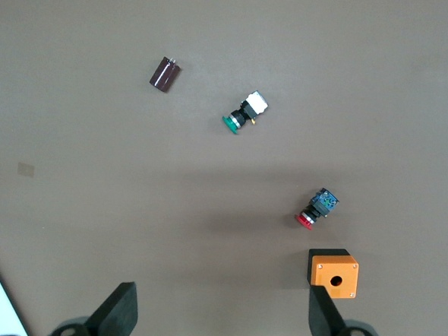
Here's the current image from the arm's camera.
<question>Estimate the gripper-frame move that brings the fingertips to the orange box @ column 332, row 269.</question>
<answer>In the end effector's own frame, reaching the orange box @ column 332, row 269 takes a move of 17.5 centimeters right, 13.9 centimeters down and 35.6 centimeters forward.</answer>
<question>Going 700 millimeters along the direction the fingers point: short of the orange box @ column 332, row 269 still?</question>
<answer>No.</answer>
